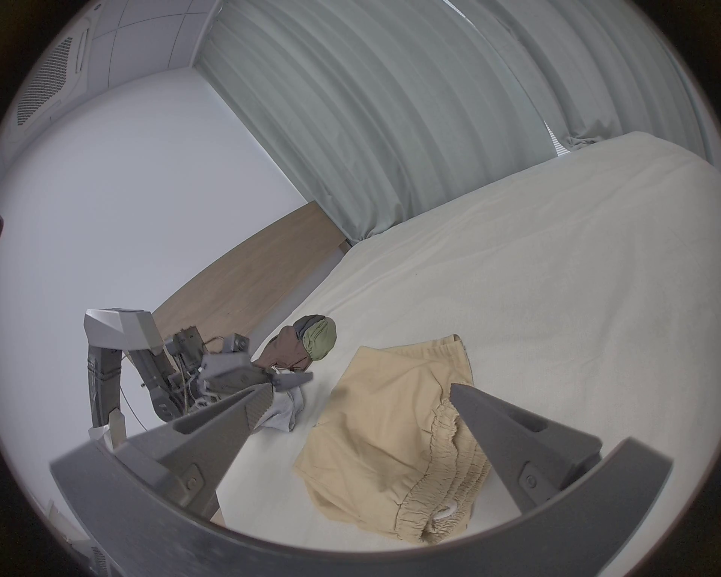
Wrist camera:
Query: Is pixel <509, 274> more distant from the camera than 19 cm? Answer yes or no.
Result: yes
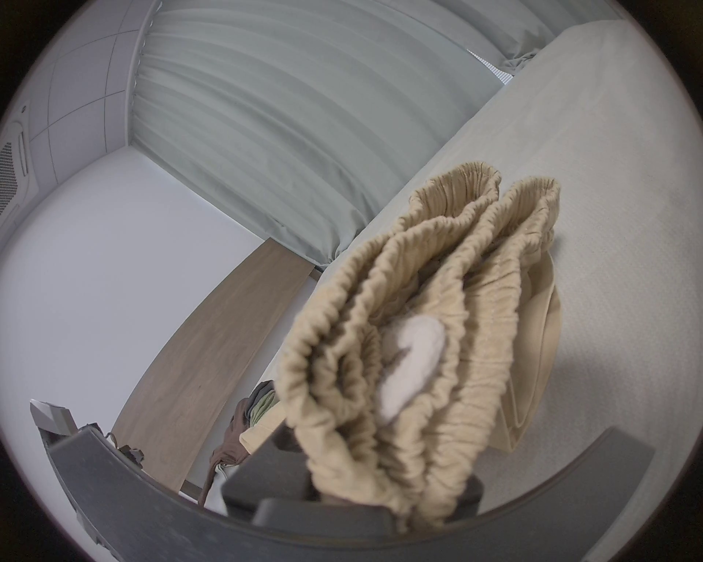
Query: Is pixel <295, 284> more distant from the camera than 200 cm? Answer yes or no.
Result: no
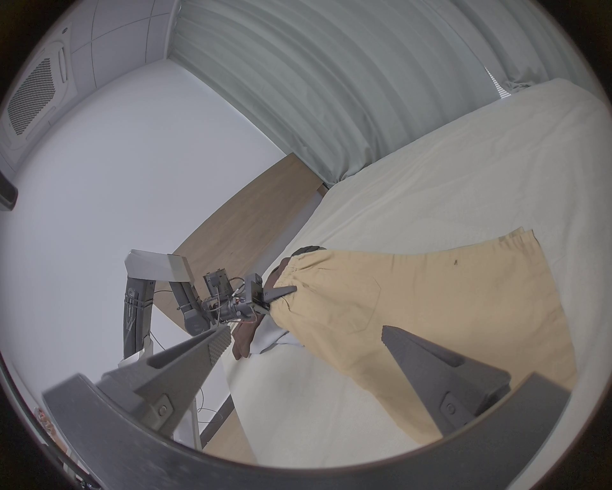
Query: Is pixel <194, 135> more distant from the camera than 160 cm? Answer yes or no.
Result: no
